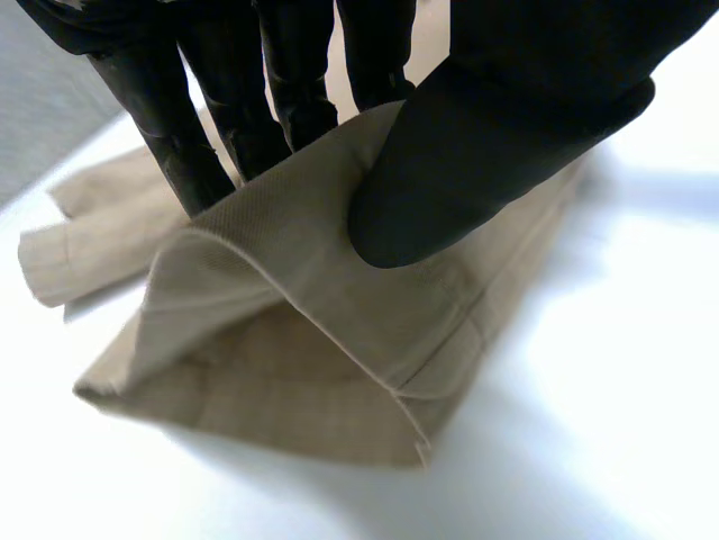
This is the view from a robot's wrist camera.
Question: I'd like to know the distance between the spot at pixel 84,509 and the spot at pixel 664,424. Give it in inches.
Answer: 11.0 inches

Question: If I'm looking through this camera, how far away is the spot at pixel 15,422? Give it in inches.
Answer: 10.8 inches

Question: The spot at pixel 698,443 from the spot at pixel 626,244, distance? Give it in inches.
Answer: 4.3 inches

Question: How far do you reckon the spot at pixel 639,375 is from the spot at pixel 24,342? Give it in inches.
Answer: 16.0 inches

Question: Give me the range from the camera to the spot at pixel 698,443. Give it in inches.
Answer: 7.1 inches

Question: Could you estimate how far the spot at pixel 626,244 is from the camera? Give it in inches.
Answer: 9.7 inches

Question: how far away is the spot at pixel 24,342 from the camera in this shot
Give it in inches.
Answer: 13.1 inches

